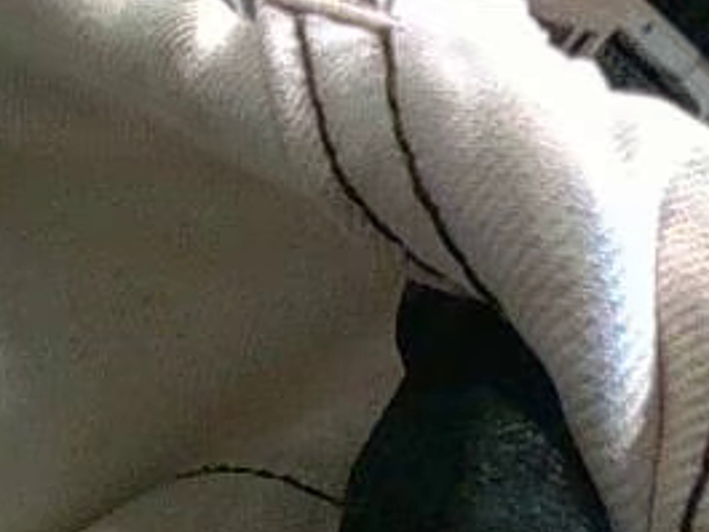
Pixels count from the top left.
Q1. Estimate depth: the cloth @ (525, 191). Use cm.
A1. 7 centimetres.

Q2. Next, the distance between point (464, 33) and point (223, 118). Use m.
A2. 0.02 metres.

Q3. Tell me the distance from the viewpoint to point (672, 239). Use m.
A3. 0.07 metres.

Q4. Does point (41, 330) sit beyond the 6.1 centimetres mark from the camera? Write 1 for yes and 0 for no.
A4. 1

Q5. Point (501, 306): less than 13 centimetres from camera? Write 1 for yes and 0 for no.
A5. 1

